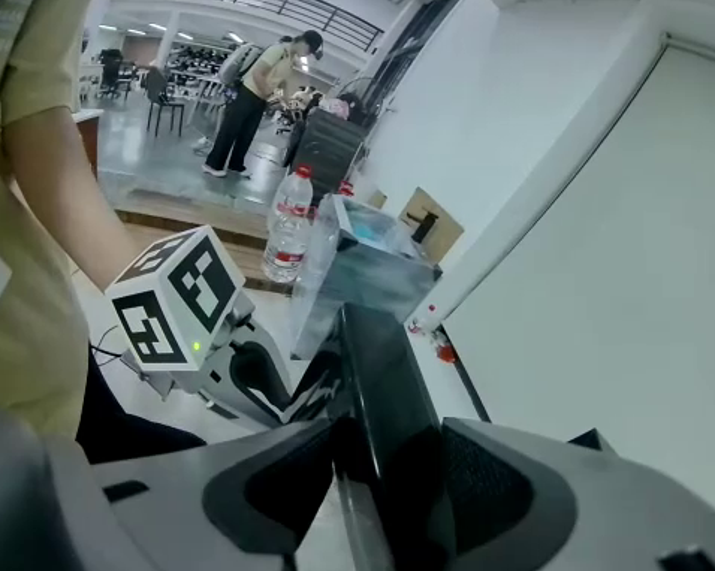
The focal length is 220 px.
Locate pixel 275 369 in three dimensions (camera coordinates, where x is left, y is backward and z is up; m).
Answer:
(0.093, -0.238, -0.092)

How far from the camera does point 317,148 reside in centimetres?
187.6

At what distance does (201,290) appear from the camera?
0.476 ft

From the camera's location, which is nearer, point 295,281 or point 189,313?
point 189,313

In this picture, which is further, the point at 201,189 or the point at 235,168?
the point at 235,168

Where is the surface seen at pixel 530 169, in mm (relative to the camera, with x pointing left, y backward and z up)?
(-686, -732, 501)

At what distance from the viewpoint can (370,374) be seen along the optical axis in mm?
107

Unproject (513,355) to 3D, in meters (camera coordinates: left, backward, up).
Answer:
(-0.689, -0.827, -0.298)

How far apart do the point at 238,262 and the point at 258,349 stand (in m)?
1.509

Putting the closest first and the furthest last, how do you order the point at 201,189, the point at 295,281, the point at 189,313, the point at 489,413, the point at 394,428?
the point at 394,428
the point at 189,313
the point at 489,413
the point at 295,281
the point at 201,189

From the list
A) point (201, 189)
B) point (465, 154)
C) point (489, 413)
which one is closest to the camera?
point (489, 413)

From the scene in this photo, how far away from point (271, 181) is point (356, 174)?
104.8 cm

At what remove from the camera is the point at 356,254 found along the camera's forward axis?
0.870m

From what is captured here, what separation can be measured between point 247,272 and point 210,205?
2.425 ft

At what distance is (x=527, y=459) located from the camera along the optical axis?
51 mm

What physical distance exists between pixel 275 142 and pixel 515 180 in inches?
170.53

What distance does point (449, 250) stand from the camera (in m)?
1.057

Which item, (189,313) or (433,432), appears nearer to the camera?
(433,432)

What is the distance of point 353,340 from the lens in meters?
0.118

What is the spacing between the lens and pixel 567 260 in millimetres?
702

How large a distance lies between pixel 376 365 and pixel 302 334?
42.42 inches

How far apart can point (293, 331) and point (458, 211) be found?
1.110m

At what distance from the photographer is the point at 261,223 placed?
1.788 metres
